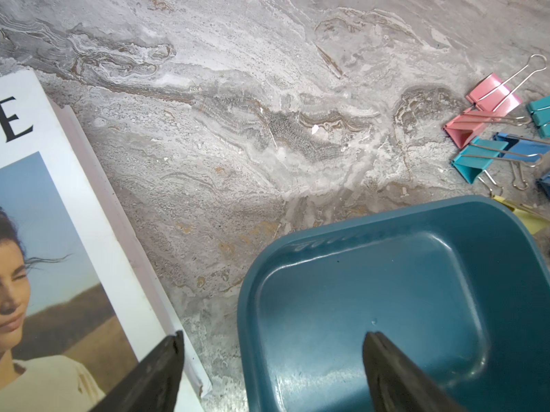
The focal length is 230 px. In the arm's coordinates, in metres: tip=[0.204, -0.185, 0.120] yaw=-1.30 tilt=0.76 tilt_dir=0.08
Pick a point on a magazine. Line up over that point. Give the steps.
Magazine: at (3, 213)
Where the gripper would land: (254, 305)
Offset right in the picture ≈ -0.166 m
Offset up in the picture ≈ 0.060 m
Picture right, in the arm's axes = (cos(yaw), sin(yaw)) = (cos(-1.30), sin(-1.30)) = (0.267, -0.964)
Picture up, in the arm's axes = (-sin(yaw), cos(yaw)) = (0.964, 0.267)
Move = offset right × picture right + offset up × picture up = -0.166 × (0.267, -0.964) + 0.060 × (0.964, 0.267) = (0.014, 0.176) m
Target = tip + move = (0.204, -0.185) + (0.014, 0.176) = (0.218, -0.009) m
Distance to move = √(0.014² + 0.176²) = 0.177 m
Lined up before moving (within 0.02 m)? 0.177 ≥ 0.02, so no
